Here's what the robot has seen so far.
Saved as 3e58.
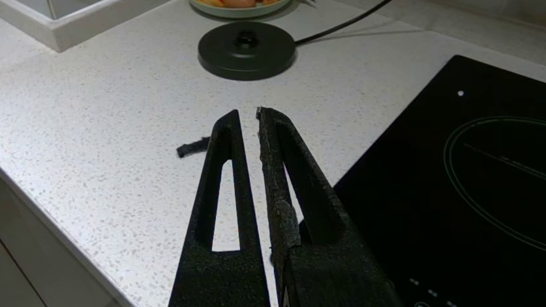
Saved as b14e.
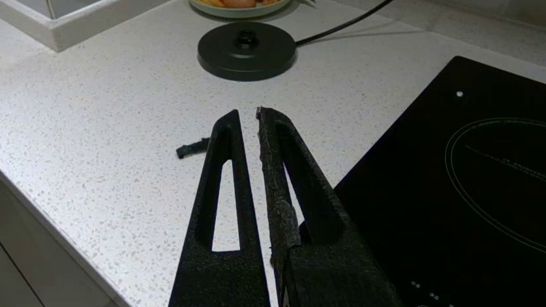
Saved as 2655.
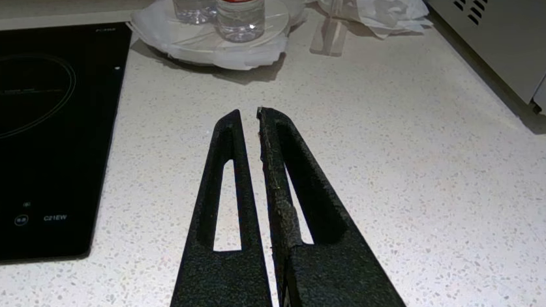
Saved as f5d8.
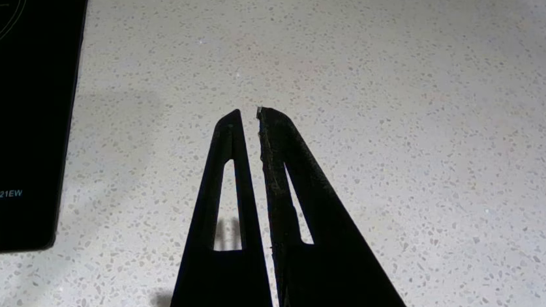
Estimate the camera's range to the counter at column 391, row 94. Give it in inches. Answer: 14.2 in
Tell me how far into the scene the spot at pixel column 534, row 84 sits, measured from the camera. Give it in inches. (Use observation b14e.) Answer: 22.2 in
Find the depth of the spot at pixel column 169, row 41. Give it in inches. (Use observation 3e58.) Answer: 24.7 in
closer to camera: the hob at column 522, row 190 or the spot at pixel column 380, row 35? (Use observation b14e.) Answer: The hob at column 522, row 190
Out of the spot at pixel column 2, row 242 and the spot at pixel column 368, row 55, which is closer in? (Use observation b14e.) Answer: The spot at pixel column 368, row 55
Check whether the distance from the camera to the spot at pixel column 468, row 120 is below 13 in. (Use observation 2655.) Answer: No
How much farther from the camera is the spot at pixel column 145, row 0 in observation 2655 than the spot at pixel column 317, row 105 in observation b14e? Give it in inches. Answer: 5.4 in
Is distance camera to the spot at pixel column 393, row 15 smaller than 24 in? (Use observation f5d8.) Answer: Yes
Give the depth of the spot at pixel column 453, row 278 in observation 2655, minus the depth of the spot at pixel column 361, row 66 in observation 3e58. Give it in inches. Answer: -9.1 in
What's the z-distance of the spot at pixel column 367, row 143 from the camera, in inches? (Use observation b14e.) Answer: 18.9 in
